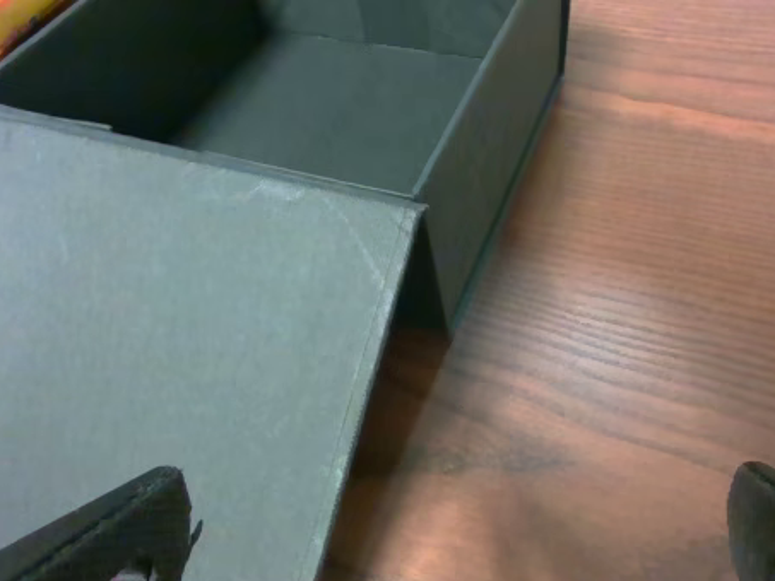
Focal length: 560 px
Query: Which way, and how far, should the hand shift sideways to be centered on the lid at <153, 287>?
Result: Left: 3.5in.
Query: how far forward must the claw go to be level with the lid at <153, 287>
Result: 3.1in.
